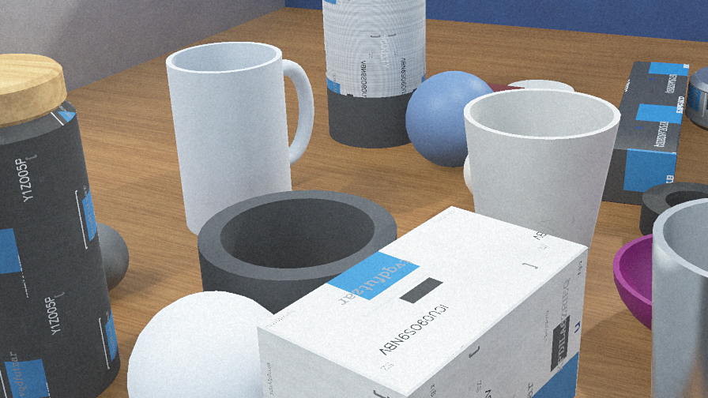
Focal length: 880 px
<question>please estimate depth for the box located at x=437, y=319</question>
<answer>about 307 mm</answer>
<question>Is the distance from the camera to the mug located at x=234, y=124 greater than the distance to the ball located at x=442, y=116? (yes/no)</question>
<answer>no</answer>
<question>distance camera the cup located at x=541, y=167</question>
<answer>about 416 mm</answer>
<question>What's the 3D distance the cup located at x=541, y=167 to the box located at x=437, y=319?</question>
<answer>about 137 mm</answer>
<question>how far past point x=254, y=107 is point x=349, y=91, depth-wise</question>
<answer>about 147 mm</answer>
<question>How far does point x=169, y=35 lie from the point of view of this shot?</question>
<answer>about 931 mm</answer>
